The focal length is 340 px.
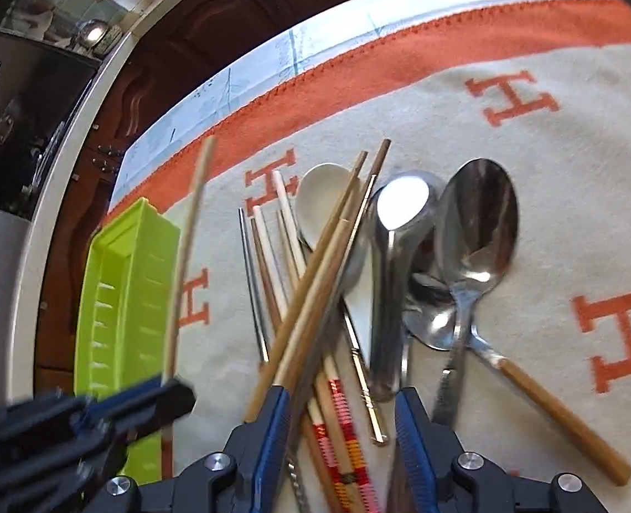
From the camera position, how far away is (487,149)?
0.167 metres

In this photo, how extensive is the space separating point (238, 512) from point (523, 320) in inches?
5.37

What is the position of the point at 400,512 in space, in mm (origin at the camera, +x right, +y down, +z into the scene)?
(39, 120, 124)

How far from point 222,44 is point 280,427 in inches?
38.44

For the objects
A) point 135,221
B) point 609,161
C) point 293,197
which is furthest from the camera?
point 135,221

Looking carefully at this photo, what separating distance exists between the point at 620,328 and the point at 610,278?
24 millimetres

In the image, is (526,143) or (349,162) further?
(349,162)

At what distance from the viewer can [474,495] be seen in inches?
2.16

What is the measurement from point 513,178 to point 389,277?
8.7 cm

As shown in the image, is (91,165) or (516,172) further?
(91,165)

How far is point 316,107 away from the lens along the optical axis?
0.830ft

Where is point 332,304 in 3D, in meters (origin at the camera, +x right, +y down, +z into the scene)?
(0.009, 0.024, 0.171)

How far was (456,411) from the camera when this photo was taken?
0.429 feet

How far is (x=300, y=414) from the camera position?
0.167m

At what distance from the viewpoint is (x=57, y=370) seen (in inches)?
15.51

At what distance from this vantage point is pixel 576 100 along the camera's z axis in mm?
145

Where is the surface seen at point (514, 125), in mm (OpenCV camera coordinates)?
(111, -81, 163)

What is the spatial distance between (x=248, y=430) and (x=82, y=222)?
0.594 meters

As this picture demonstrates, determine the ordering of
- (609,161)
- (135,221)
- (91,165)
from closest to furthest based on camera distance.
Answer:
1. (609,161)
2. (135,221)
3. (91,165)

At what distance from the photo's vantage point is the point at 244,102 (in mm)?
322

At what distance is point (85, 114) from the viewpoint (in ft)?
1.730

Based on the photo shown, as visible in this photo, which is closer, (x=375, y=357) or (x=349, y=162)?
(x=375, y=357)

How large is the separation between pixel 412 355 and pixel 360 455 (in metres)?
0.056
